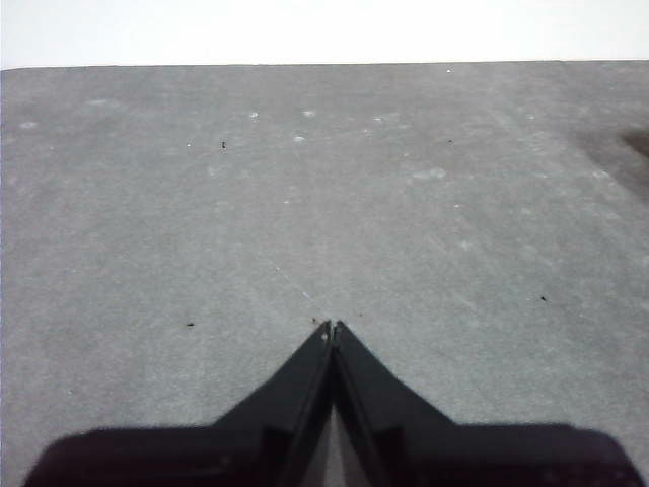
- depth to the spot at pixel <529, 177>: 16.8 inches
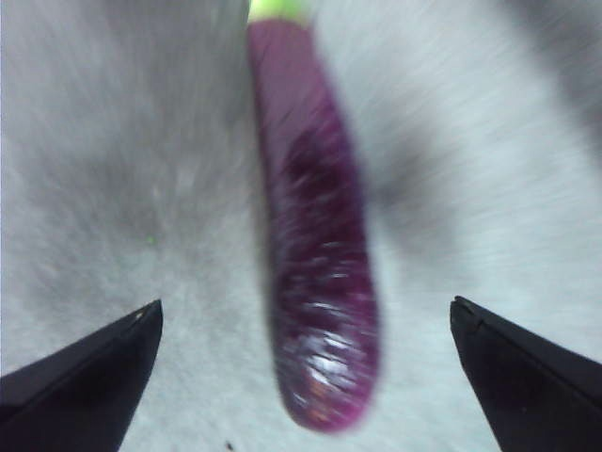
- depth to the spot at pixel <490, 362>: 4.3 inches
